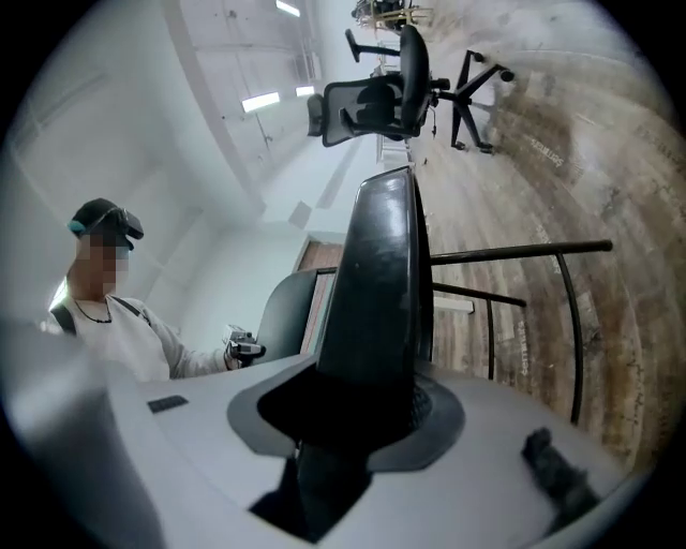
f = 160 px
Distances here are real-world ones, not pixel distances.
line length the spot at (x=223, y=213) to the spot at (x=343, y=152): 2.92m
Distance (the spot at (x=327, y=212), the spot at (x=283, y=201)): 0.67m
camera range to the spot at (x=493, y=237): 0.59m
depth reading for the spot at (x=262, y=199): 1.98m
the spot at (x=343, y=152) depth value: 3.29m
closer one (the spot at (x=283, y=201), the spot at (x=268, y=168)): the spot at (x=283, y=201)
distance camera to the spot at (x=223, y=213): 2.01m
